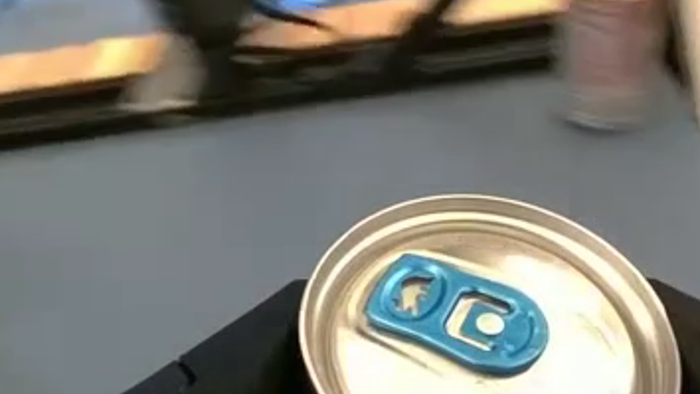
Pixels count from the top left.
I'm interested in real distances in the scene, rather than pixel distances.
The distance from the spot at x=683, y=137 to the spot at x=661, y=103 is 45 mm.
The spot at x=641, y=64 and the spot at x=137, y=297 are 366 mm apart.
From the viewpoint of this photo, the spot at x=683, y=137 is 434 mm away.
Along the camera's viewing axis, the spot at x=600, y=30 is 396 mm out.
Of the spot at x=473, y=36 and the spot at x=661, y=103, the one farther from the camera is the spot at x=473, y=36.
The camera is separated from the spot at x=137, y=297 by 428 mm.
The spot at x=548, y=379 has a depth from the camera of 79 mm.
